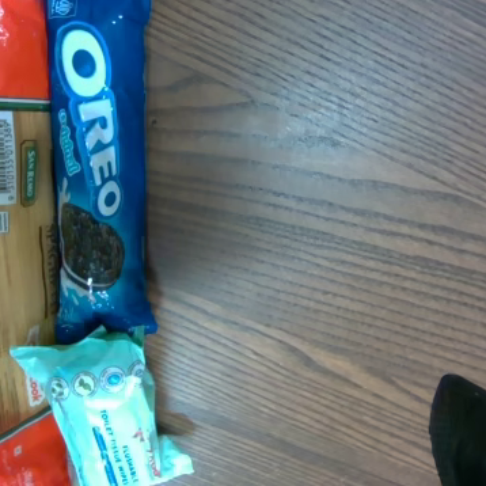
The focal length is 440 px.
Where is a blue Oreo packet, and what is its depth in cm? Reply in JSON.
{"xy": [98, 25], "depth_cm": 19.9}
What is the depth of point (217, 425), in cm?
30.0
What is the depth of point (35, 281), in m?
0.240
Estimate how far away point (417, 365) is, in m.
0.285
